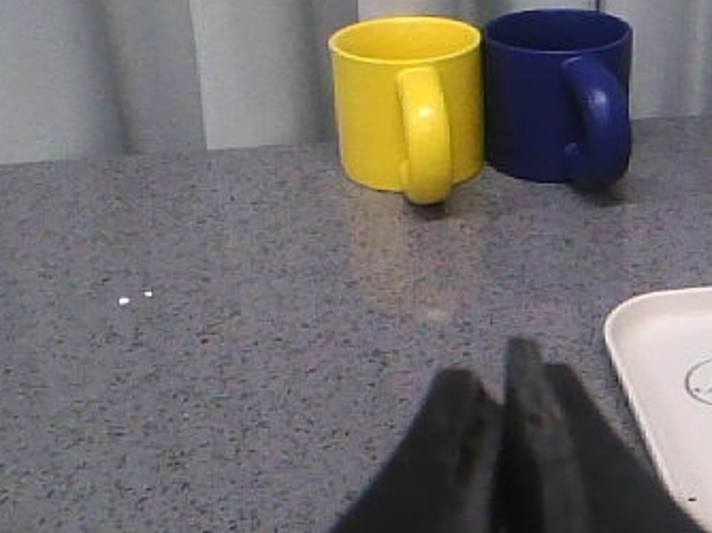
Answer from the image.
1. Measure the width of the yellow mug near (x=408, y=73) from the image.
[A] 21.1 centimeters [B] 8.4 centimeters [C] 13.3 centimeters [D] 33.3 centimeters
[B]
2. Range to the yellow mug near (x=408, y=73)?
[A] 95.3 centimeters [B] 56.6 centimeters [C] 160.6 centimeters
[B]
